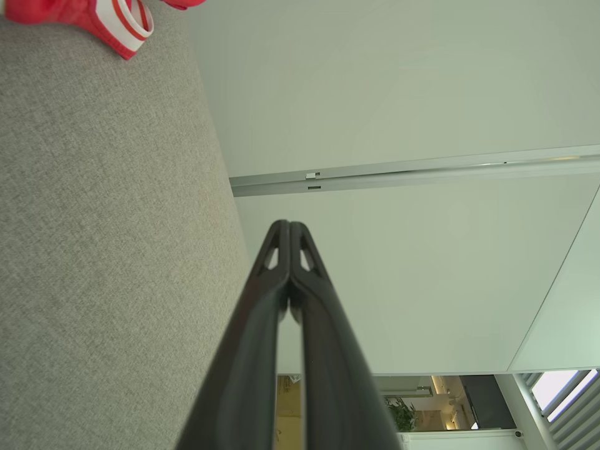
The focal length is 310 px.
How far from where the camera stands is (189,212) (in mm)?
274

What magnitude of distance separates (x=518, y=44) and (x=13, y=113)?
710mm

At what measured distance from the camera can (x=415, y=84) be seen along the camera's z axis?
0.59 meters

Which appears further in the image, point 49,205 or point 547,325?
point 547,325

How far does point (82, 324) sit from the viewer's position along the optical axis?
15.0 cm

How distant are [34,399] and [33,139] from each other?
116 mm

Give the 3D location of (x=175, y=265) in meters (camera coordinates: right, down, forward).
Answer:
(-0.101, 0.033, 0.244)

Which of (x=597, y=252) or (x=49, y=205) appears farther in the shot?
(x=597, y=252)

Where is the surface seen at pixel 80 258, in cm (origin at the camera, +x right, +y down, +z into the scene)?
(-11.4, 1.8, 15.0)

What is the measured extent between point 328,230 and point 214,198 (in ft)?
1.69

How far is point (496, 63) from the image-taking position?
1.828ft

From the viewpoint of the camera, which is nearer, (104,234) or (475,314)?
(104,234)

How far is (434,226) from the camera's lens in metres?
0.79

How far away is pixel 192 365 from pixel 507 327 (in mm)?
1083

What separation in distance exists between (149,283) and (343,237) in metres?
0.66

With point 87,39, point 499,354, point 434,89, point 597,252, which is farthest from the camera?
point 499,354

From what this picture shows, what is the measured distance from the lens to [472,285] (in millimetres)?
908

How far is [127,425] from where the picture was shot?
180mm

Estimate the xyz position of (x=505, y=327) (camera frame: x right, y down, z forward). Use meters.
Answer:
(0.657, 0.329, 1.013)

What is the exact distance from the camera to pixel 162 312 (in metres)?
0.22

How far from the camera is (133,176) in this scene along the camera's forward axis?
0.19 m

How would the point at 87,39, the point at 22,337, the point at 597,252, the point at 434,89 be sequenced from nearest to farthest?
the point at 22,337 → the point at 87,39 → the point at 434,89 → the point at 597,252

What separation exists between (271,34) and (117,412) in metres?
0.59
